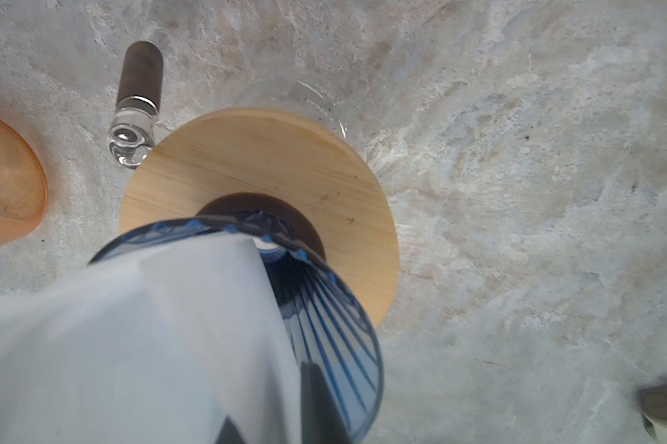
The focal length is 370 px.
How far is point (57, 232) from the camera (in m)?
0.32
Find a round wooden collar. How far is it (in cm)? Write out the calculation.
Position in the image: (239, 151)
Endpoints: (150, 152), (398, 242)
Apparent size = √((398 - 150)² + (242 - 152)²) = 264 px
Physical size ≈ 10.3 cm
Distance = focal length × physical size / apparent size = 370 × 10.3 / 264 = 14.4 cm
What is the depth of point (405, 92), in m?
0.24
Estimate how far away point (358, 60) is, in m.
0.24
